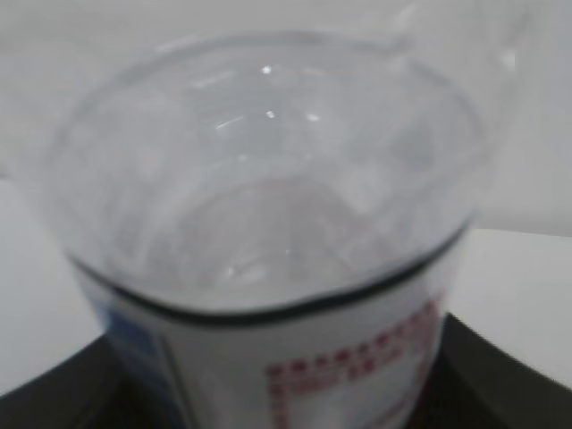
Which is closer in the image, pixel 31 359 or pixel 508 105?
pixel 31 359

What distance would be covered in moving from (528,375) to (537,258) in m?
0.204

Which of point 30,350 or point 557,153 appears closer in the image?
point 30,350

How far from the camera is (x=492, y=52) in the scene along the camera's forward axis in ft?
0.790

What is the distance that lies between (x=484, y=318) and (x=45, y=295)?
0.681ft

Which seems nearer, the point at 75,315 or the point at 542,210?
the point at 75,315

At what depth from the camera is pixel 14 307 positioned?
202 mm

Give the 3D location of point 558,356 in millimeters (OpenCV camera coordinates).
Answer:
(116, 68, 190)

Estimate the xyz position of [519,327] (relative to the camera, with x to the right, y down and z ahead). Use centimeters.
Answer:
(10.6, 5.9, 20.3)

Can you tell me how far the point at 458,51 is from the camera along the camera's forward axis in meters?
0.250

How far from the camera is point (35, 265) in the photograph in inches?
8.89

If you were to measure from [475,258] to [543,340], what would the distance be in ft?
0.187

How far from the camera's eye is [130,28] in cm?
25.8

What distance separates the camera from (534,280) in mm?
232

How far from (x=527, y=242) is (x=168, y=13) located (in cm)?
24.4

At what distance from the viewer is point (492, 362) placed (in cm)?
7.4

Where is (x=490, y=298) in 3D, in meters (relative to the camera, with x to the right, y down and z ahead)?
(0.100, 0.050, 0.219)

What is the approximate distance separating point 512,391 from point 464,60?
0.224 metres

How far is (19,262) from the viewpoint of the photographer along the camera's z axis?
0.228 m

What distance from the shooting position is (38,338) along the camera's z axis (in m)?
0.188

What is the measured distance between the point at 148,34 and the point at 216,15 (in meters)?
0.049
